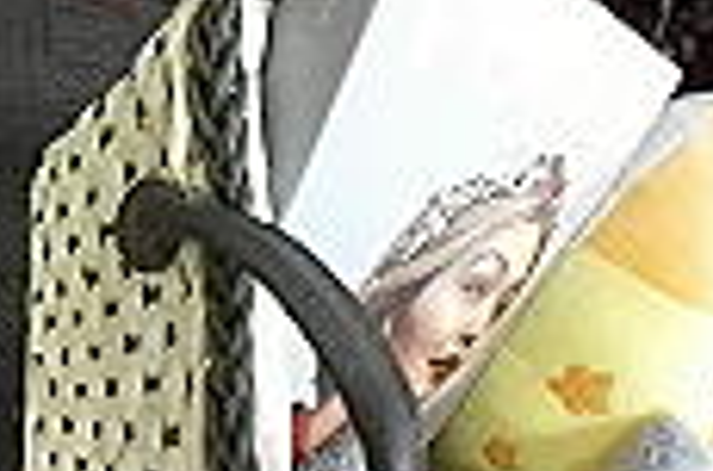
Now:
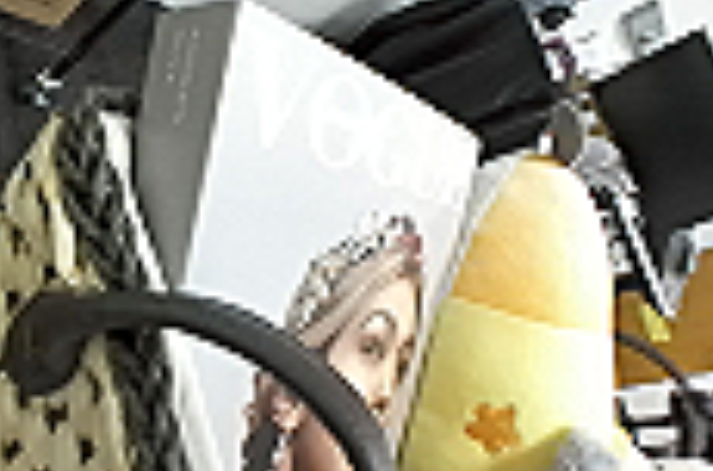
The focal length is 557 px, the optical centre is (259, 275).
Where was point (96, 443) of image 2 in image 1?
moved
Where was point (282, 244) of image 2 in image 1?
moved
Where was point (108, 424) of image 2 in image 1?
moved
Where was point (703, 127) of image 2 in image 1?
out of view
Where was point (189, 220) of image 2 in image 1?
moved
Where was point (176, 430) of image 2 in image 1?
moved
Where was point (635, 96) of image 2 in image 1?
out of view
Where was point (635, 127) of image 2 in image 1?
out of view
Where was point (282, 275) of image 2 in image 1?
moved
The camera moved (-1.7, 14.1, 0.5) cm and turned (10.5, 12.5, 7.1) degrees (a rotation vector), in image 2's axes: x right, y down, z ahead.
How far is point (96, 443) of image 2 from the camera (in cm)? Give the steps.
Match in image 1: it moved, so can't triangulate
Depth: about 13.9 cm
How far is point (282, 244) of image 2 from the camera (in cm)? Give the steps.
Match in image 1: it moved, so can't triangulate
Depth: about 15.8 cm
